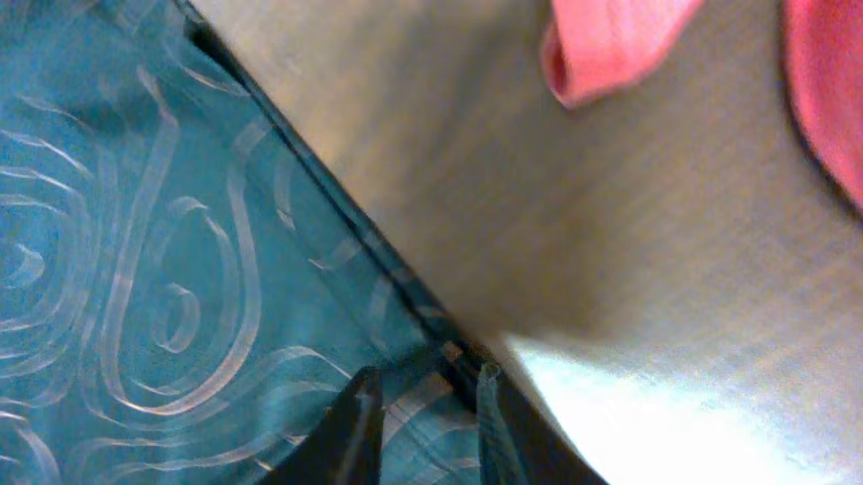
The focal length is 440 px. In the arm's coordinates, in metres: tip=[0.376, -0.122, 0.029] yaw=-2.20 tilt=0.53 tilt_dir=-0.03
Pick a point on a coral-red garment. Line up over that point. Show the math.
Coral-red garment: at (813, 68)
Spot straight below the gripper: (467, 356)
Gap right in the image ≈ 0.082 m
Gap up in the image ≈ 0.074 m
Image right, in the arm's axes = (cos(yaw), sin(yaw)) = (cos(-2.20), sin(-2.20)) = (-0.589, -0.808)
Image up, in the arm's axes = (-sin(yaw), cos(yaw)) = (0.808, -0.589)
Move = gap right × image right + gap up × image up = 0.082 × (-0.589, -0.808) + 0.074 × (0.808, -0.589) = (0.011, -0.110) m
Goal = tip + move = (0.376, -0.122) + (0.011, -0.110) = (0.387, -0.232) m
Length of the move = √(0.011² + (-0.110)²) = 0.111 m
Lined up before the move (within 0.02 m)? 0.111 ≥ 0.02, so no
